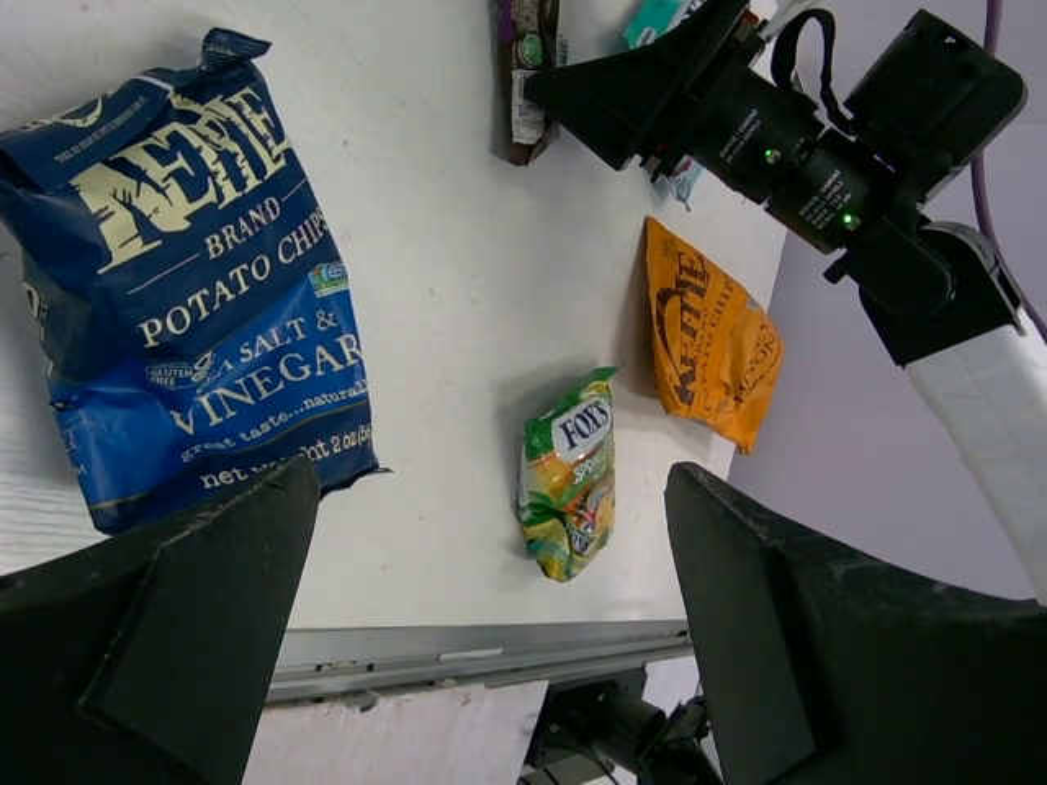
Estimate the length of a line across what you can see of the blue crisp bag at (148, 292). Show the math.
Actual size: about 11.7 cm
Opposite edges: (36, 323), (333, 243)
Size in pixels = sqrt((333 - 36)^2 + (323 - 243)^2) = 308 px
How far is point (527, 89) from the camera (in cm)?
37.4
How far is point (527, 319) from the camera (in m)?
0.453
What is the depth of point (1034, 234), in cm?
75.7
